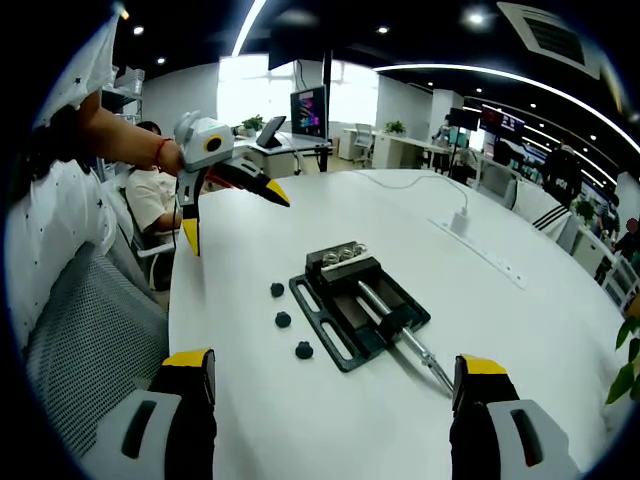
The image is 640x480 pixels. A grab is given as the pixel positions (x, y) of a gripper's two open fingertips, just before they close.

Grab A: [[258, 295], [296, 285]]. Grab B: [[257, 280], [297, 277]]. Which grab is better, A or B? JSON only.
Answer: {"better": "A", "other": "misses"}

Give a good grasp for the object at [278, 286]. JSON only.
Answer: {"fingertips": [[257, 294], [298, 287]]}

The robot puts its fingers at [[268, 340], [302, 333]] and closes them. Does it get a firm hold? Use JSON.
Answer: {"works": false, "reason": "misses"}

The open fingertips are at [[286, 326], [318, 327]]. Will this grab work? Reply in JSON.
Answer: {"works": false, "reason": "finger_hits_object"}

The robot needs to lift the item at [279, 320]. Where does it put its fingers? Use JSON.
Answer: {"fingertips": [[266, 323], [299, 318]]}

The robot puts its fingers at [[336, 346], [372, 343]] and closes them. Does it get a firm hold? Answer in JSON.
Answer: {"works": false, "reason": "misses"}

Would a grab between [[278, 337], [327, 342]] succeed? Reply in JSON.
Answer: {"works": false, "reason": "slips"}

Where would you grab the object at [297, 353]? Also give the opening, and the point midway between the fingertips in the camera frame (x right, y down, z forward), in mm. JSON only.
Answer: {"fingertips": [[285, 352], [323, 350]], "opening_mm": 40, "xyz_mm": [-26, 104, 206]}

